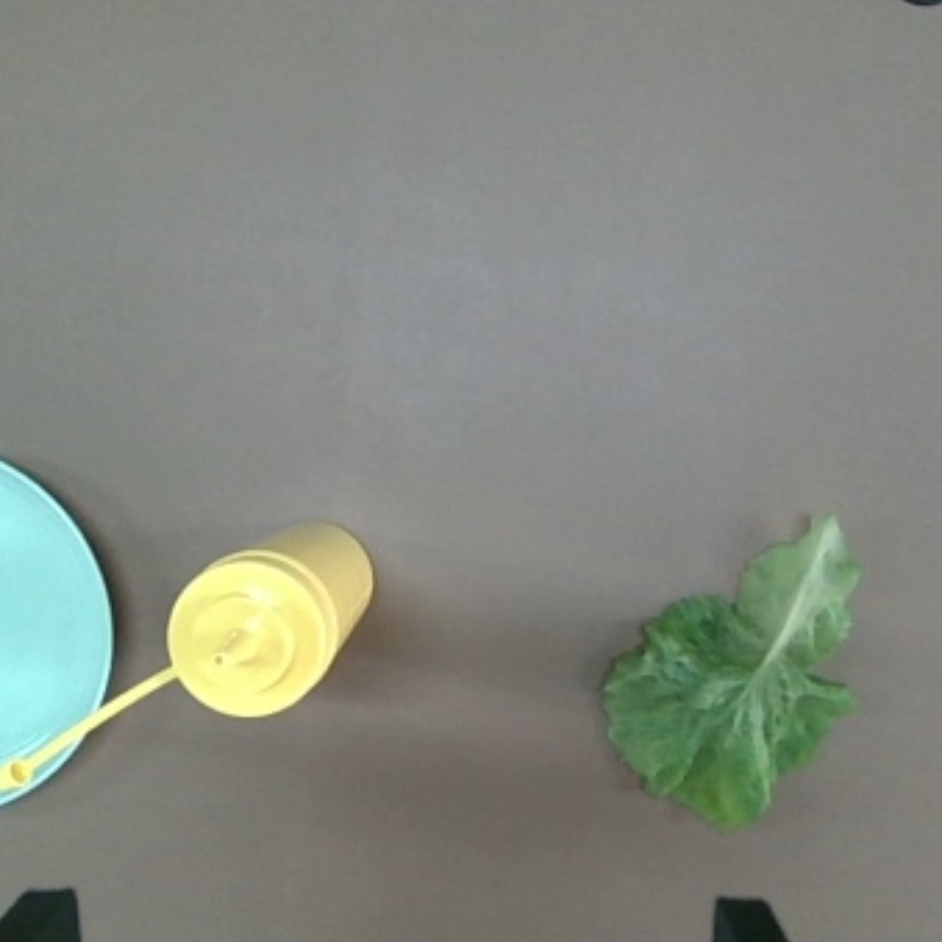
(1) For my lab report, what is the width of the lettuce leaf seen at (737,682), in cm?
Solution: 10.7
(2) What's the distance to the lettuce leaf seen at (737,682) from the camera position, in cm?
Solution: 56.1
